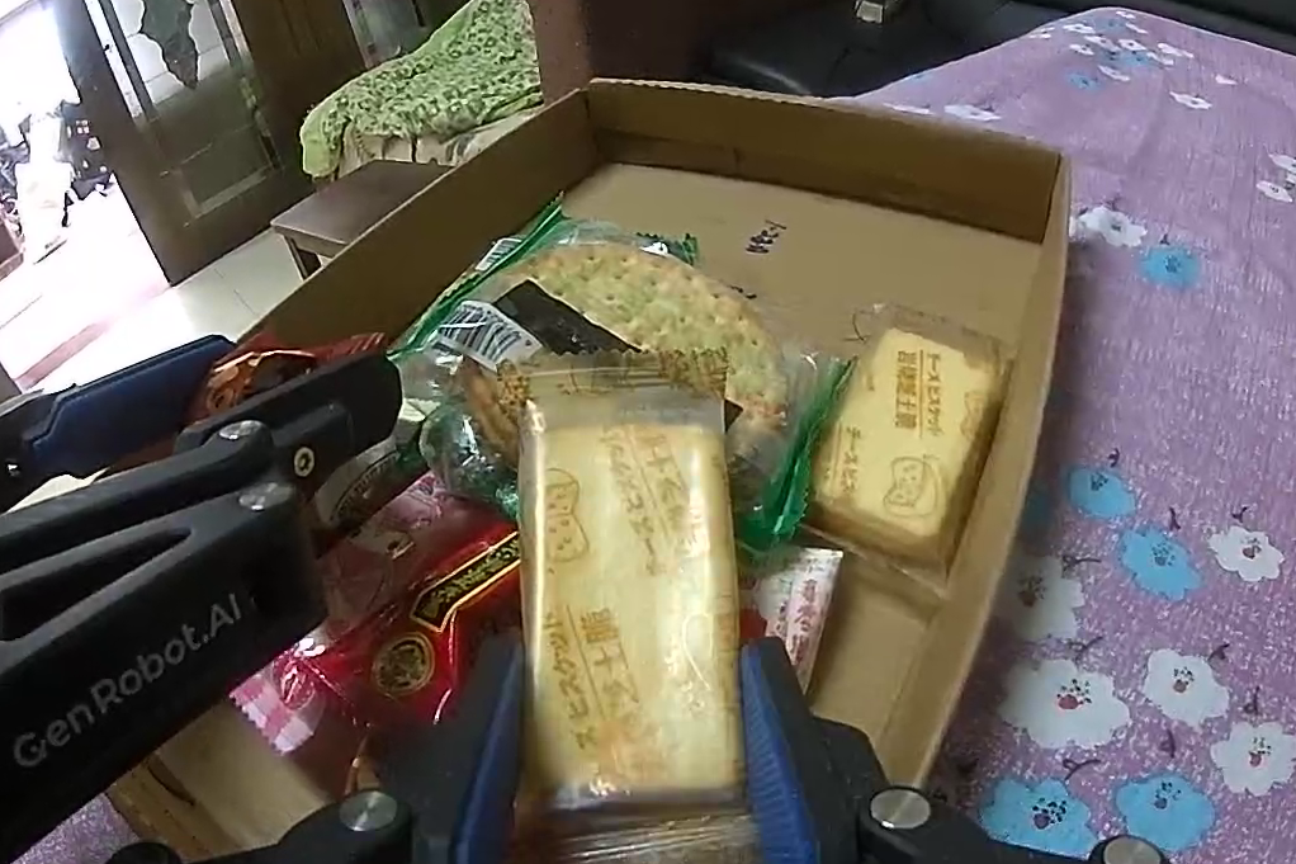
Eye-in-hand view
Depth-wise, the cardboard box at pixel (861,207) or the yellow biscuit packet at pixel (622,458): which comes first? Looks like the yellow biscuit packet.
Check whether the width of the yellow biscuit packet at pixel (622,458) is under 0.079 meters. yes
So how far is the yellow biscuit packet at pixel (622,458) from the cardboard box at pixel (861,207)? roughly 18.6 centimeters
